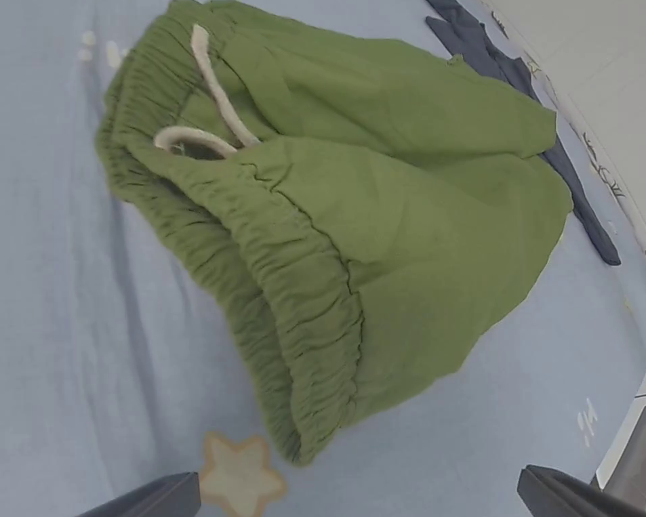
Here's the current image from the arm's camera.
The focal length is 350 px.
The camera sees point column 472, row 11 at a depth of 32.8 in.
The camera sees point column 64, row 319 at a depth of 4.6 in.
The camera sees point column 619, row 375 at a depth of 12.7 in.
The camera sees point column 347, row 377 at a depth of 4.6 in.
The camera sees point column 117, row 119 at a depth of 5.1 in.
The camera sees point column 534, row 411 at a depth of 8.4 in.
